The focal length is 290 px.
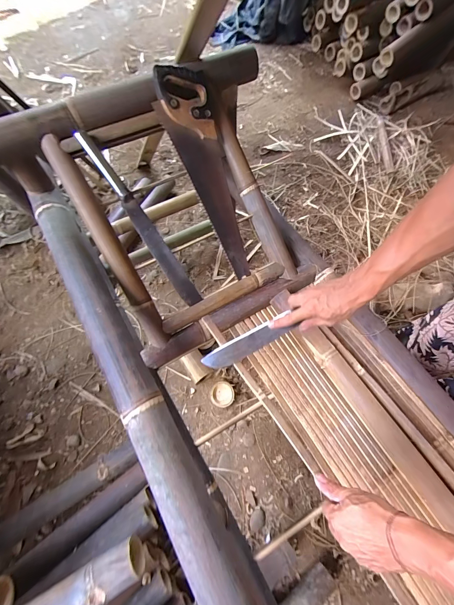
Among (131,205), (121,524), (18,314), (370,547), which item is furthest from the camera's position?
(18,314)

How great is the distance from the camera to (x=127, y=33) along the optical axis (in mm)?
1742

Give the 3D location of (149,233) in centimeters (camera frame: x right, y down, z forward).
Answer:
(-17.2, -15.3, 63.9)

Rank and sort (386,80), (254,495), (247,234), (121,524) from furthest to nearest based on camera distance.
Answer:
1. (386,80)
2. (247,234)
3. (254,495)
4. (121,524)

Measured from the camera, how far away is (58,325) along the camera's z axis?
1.00 meters

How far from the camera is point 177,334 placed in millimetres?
672

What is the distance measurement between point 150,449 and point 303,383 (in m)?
0.35

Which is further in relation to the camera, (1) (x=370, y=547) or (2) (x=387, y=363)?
(2) (x=387, y=363)

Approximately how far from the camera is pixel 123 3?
6.215 ft

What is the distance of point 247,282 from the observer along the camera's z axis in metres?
0.71

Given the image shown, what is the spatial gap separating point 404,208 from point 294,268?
33.19 inches

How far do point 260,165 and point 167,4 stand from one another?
1.64 m

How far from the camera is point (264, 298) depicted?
714 millimetres

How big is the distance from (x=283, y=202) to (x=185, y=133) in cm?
75.9

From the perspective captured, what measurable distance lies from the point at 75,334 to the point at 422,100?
6.731ft

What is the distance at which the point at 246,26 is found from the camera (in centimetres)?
183.8

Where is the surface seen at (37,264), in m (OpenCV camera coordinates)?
(-0.712, -0.141, 1.081)

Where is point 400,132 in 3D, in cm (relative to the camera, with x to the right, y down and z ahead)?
(88.5, -86.4, 146.5)

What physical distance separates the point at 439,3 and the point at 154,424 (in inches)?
80.34

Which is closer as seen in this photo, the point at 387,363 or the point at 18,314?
the point at 387,363

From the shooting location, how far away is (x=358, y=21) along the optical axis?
4.410ft

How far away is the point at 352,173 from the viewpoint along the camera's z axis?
4.501 feet

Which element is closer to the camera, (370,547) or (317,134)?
(370,547)
